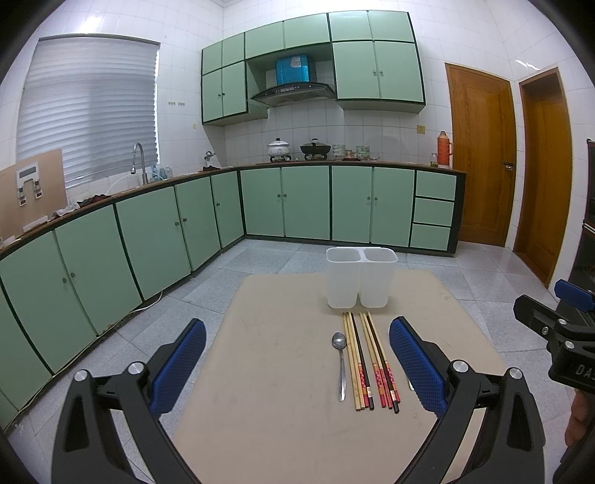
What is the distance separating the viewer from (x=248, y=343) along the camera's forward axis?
413 mm

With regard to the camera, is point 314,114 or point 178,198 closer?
point 178,198

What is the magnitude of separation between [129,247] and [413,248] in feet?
7.17

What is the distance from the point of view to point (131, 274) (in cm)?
116.4

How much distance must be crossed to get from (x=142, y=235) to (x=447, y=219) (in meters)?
2.31

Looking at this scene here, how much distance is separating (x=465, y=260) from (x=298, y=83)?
7.256ft

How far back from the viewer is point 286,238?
226.5 centimetres

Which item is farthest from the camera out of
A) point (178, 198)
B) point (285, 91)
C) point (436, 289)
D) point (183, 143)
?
point (183, 143)

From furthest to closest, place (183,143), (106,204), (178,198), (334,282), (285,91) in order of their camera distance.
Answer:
(183,143) → (285,91) → (178,198) → (106,204) → (334,282)

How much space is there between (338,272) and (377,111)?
2.19 meters

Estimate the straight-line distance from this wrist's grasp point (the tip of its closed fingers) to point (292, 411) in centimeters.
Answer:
24.3

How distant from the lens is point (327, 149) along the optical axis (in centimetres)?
202.0

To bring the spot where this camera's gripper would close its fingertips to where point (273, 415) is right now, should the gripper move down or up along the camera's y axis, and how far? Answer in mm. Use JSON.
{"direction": "down", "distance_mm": 200}

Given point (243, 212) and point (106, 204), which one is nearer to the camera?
point (106, 204)

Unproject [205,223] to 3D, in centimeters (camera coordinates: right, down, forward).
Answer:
(-76.2, -25.0, 177.7)

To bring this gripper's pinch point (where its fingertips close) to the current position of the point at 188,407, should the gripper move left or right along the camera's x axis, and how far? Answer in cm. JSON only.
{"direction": "left", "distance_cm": 16.9}

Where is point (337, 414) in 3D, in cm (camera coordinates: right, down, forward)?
(5.9, 23.1, 26.7)

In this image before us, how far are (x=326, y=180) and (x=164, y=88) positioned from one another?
1898 mm

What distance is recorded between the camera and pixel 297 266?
178.3cm

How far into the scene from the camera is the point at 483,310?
105.2cm

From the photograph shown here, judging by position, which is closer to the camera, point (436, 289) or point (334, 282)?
point (334, 282)

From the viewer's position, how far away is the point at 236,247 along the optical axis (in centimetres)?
222.0

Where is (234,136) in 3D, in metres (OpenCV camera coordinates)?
(-0.783, -1.477, 2.531)

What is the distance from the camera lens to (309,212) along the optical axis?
6.774 ft

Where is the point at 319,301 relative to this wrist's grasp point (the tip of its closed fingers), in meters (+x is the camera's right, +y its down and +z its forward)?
(0.055, 0.078, 0.401)

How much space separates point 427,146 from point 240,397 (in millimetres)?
2478

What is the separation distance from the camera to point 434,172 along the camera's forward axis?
1.52 m
